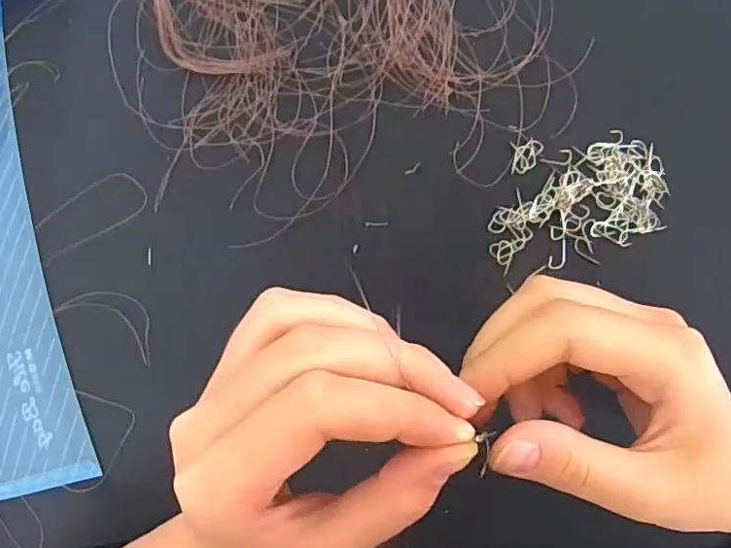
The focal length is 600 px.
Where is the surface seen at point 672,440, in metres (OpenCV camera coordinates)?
(0.091, 0.049, 0.155)

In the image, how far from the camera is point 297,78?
0.275 m

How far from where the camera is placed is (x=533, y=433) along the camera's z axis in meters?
0.155

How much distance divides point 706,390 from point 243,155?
0.720 feet

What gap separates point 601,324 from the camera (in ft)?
0.513

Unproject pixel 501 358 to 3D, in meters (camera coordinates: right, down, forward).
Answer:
(0.038, 0.024, 0.163)

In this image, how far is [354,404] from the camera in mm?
138

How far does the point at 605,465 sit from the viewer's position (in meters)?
0.154

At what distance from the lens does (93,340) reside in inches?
11.17

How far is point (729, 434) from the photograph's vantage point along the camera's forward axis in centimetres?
15.5

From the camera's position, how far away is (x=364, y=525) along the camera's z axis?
0.510 ft

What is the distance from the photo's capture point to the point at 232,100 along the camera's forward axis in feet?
0.913

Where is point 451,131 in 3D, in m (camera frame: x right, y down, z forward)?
(0.039, -0.066, 0.267)

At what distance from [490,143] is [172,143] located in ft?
0.507
